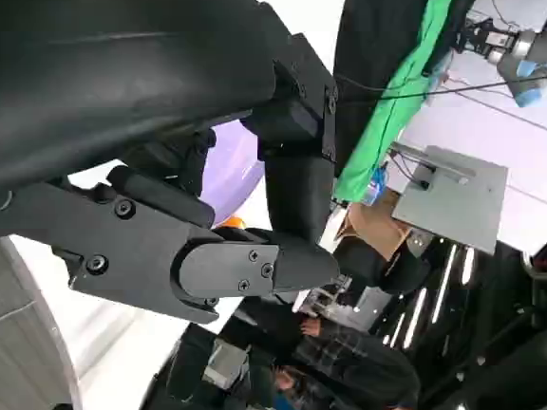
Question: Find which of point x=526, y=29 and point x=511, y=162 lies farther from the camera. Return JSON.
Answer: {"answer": "point x=511, y=162"}

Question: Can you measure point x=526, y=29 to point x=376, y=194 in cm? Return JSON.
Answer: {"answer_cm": 65}

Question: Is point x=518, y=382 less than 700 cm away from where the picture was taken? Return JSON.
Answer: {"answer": true}

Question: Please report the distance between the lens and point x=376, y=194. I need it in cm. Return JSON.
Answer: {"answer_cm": 133}

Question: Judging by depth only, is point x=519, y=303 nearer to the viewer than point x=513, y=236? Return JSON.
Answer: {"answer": false}

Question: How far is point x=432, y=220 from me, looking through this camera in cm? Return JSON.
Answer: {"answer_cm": 131}

